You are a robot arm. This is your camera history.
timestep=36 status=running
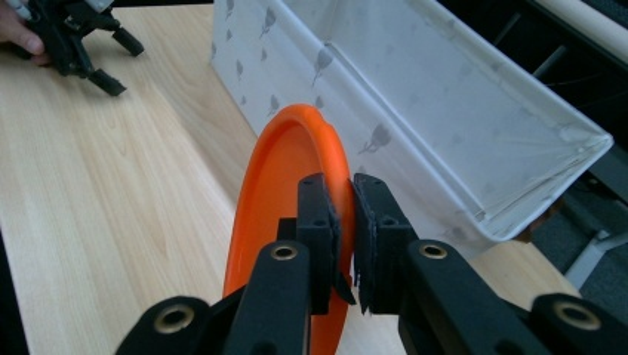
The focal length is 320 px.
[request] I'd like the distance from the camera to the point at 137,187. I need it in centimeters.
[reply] 37.8
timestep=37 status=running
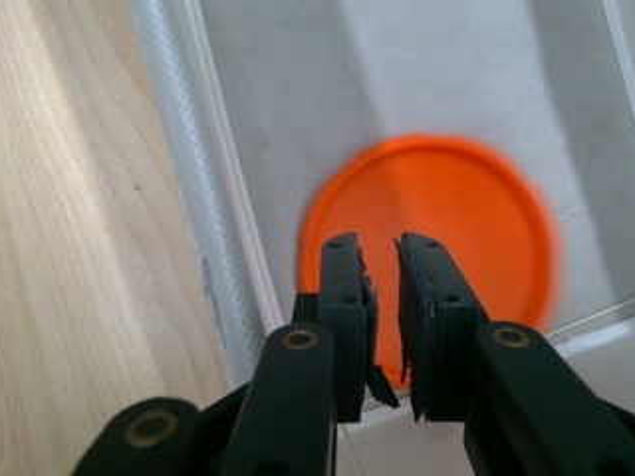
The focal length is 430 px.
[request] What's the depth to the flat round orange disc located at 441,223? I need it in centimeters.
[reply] 26.8
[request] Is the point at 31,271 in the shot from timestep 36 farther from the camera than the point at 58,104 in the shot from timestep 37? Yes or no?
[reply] yes
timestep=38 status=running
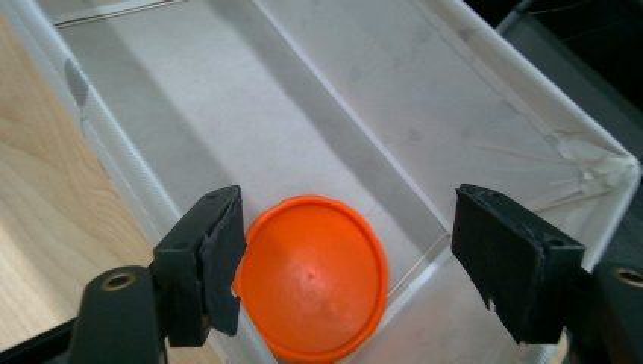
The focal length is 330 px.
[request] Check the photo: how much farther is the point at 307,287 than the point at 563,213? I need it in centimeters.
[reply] 5.2
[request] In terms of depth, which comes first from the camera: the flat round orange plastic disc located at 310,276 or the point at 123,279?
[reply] point at 123,279
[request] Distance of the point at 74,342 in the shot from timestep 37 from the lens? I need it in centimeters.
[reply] 25.6
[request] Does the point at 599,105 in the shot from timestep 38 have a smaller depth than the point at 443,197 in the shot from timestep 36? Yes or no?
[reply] no
